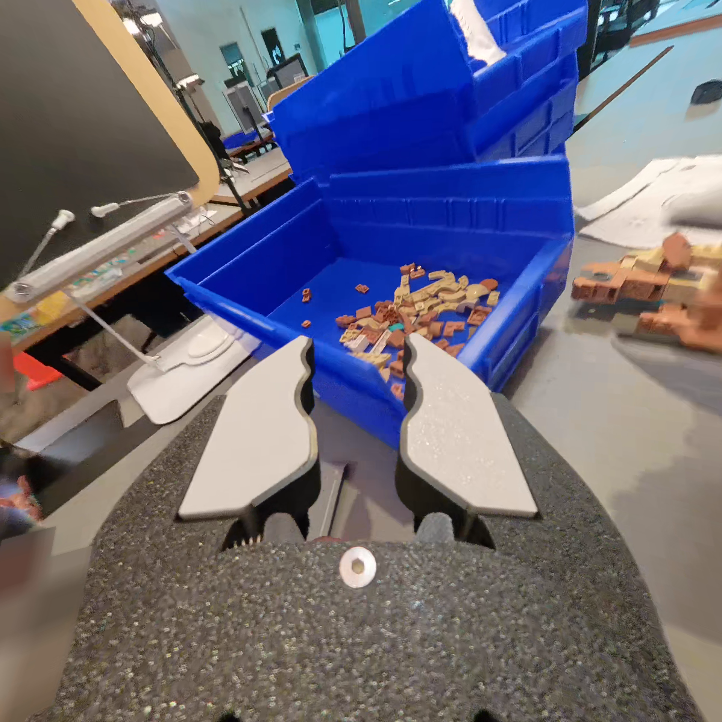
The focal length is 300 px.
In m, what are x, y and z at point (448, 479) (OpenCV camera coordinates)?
(0.020, 0.026, 0.068)

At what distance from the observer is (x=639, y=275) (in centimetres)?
23.9

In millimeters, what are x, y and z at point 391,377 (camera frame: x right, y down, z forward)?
(25, 14, 248)

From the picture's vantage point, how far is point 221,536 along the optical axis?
0.057 metres

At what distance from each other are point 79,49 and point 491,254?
469mm

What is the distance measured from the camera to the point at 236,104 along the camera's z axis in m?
2.571

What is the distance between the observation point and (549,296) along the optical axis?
0.757 ft

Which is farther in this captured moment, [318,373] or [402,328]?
[402,328]

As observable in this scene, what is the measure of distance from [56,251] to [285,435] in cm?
41.0

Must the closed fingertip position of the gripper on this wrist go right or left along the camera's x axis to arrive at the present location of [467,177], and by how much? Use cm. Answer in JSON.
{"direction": "right", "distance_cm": 8.9}

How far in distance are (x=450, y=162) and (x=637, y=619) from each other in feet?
1.011

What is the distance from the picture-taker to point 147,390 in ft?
1.308

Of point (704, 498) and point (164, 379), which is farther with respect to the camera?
point (164, 379)

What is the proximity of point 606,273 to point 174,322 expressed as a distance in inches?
74.04

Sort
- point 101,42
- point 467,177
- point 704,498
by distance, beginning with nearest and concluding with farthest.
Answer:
point 704,498
point 467,177
point 101,42

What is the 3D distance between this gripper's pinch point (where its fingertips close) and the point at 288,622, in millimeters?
111

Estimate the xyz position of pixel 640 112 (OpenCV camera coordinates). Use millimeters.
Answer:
(637, -566, 690)

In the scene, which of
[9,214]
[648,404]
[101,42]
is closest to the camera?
[648,404]

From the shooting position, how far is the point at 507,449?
7.5cm

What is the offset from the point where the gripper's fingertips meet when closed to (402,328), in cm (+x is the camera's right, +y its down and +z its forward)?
(3.9, -2.1, 13.7)

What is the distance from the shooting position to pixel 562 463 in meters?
0.071

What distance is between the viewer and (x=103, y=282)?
131.6 centimetres

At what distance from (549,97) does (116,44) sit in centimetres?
46.4

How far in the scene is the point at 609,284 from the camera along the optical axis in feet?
0.792

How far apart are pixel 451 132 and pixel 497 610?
12.12 inches

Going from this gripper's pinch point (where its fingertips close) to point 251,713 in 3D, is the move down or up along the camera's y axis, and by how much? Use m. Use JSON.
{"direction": "down", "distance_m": 0.052}

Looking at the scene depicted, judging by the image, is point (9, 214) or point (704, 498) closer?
point (704, 498)
